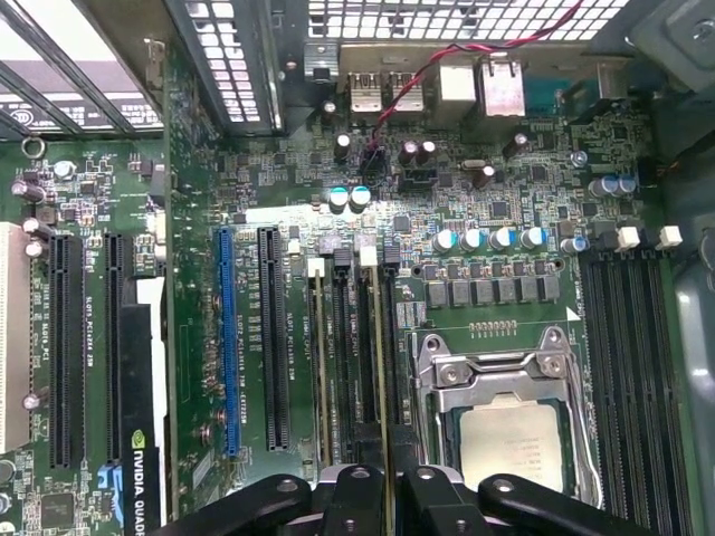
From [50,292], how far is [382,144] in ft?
0.493

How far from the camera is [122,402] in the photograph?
113 mm

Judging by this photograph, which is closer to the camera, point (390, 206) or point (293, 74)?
point (293, 74)

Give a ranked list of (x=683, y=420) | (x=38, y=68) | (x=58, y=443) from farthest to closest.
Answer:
(x=683, y=420) → (x=58, y=443) → (x=38, y=68)

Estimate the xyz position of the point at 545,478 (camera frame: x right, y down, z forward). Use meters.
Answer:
(0.080, 0.086, 0.184)

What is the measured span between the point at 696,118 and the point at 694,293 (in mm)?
78

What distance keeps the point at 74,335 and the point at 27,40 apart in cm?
10.7

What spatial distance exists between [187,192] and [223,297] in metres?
0.056

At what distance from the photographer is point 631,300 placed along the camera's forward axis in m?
0.200

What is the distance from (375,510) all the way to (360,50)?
15.4 cm

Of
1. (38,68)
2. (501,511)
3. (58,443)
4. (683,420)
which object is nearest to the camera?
(501,511)

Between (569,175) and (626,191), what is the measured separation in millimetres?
25

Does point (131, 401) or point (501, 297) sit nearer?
point (131, 401)

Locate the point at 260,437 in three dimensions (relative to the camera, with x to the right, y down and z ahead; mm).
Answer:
(-39, 67, 181)

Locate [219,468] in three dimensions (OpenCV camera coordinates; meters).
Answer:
(-0.048, 0.069, 0.156)

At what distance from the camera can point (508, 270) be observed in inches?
7.80

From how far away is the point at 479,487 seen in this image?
109 mm

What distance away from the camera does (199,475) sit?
13.0 cm

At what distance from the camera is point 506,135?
19.5 cm

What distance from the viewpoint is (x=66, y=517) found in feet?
0.559

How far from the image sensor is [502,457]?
0.601 ft

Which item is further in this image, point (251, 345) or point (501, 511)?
point (251, 345)

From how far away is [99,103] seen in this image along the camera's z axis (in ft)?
0.530
